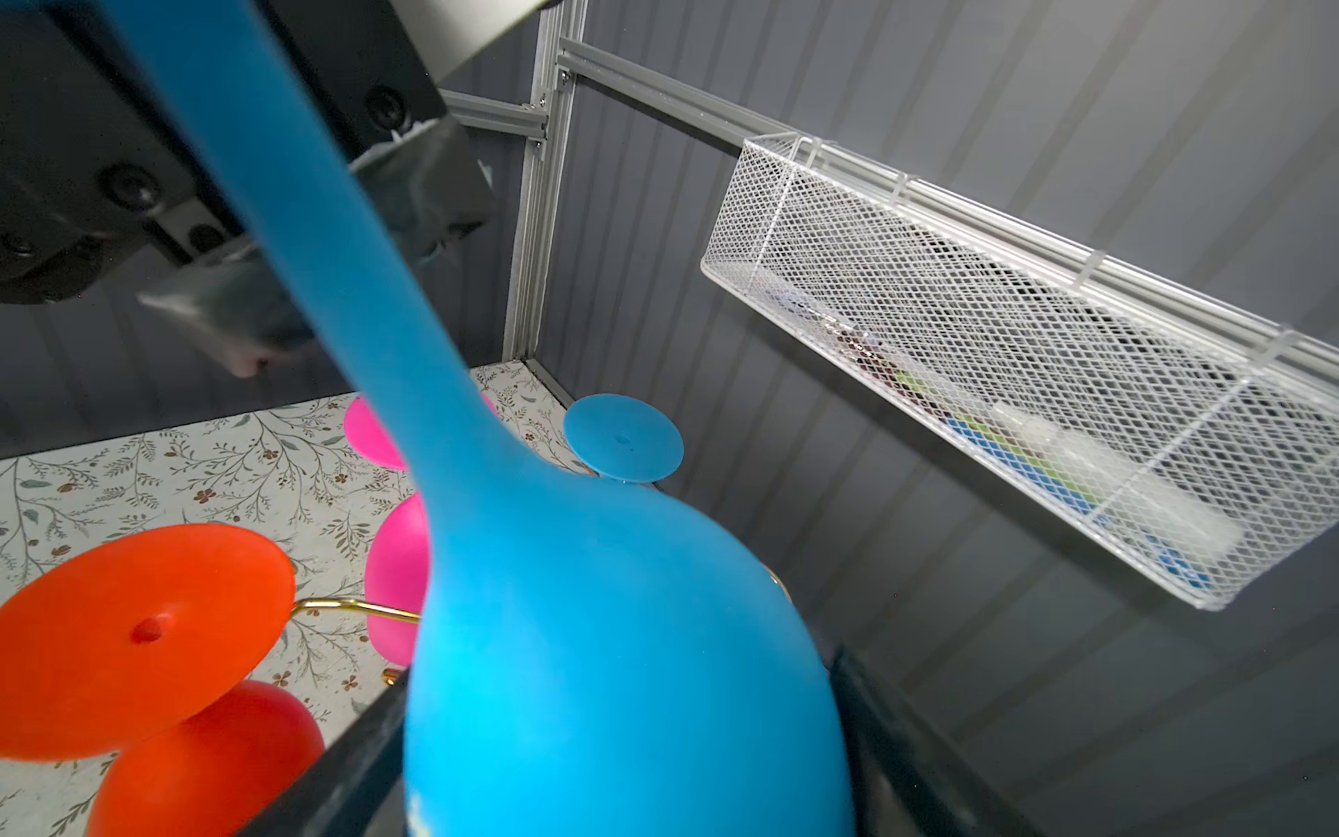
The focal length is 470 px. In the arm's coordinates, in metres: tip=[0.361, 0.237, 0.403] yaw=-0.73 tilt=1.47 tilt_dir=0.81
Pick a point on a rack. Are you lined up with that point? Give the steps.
Rack: pixel (987, 312)
Spot straight below the gripper: (651, 678)
Error right in the picture ~ 0.242 m
Error up in the picture ~ 0.269 m
Picture right, in the arm's axes = (cos(yaw), sin(yaw)) = (cos(-0.73), sin(-0.73)) = (0.745, -0.667)
Picture up, in the arm's axes = (-sin(yaw), cos(yaw)) = (0.667, 0.745)
Move = error right * picture right + error up * picture up = 0.242 * (0.745, -0.667) + 0.269 * (0.667, 0.745) = (0.360, 0.039) m
Goal = tip + move = (0.361, 0.237) + (0.360, 0.039) = (0.721, 0.276) m
Distance to move = sqrt(0.360**2 + 0.039**2) = 0.362 m
Lined up (within 0.02 m)? 0.362 >= 0.02, so no
